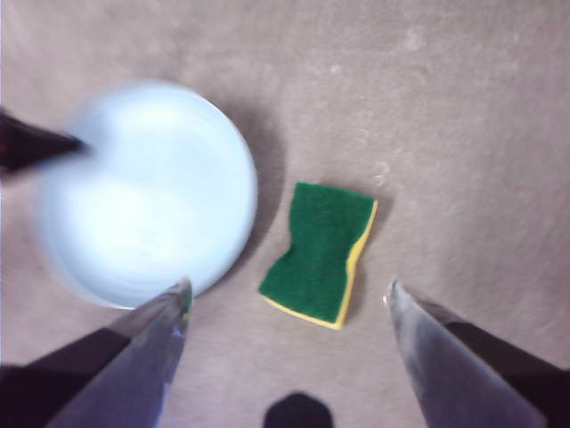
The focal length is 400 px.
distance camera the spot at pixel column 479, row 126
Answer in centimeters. Roughly 32.9 centimetres from the viewpoint.
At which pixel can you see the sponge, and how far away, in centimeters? column 321, row 252, 30.5 centimetres
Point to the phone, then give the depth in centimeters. I'd need a view that shows the phone, and this one doesn't.
